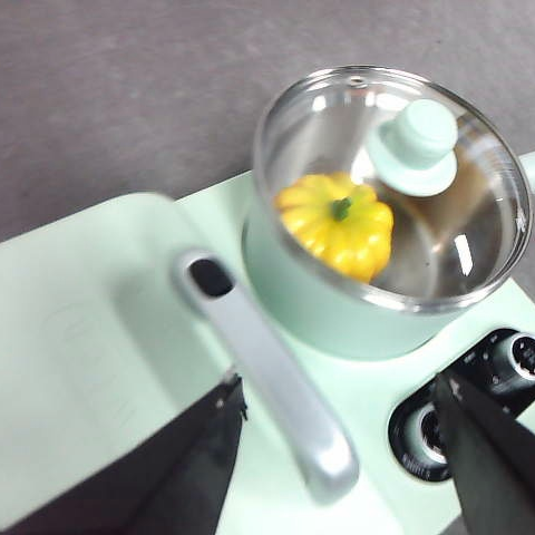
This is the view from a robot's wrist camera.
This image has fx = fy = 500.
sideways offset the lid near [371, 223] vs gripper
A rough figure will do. right 17 millimetres
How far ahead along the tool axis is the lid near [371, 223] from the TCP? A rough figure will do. 195 millimetres
